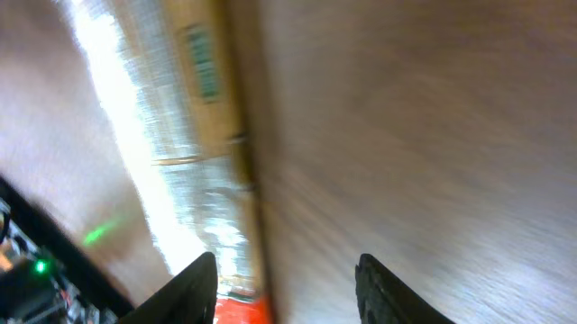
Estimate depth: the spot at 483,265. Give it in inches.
5.1 inches
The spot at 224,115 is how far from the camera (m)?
0.149 metres
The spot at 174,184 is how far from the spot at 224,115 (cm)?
5.3 centimetres
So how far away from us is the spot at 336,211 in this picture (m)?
0.157 metres
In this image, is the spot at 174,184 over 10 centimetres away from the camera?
yes
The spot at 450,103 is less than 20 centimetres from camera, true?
yes
